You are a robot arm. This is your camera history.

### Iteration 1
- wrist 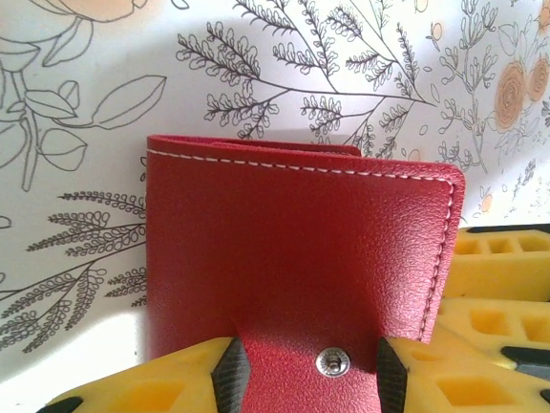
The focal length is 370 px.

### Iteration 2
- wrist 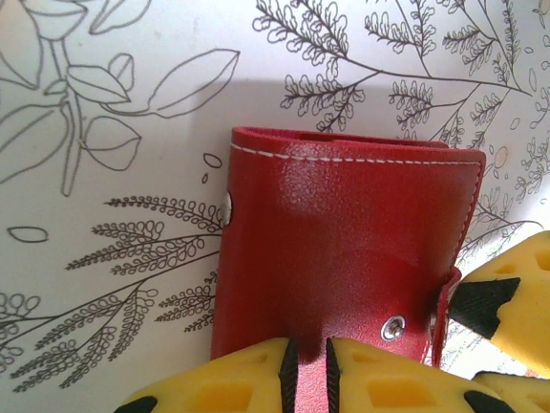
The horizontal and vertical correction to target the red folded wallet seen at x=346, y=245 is 0.8cm right and 3.1cm up.
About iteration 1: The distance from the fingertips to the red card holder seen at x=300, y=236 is 3.1cm.
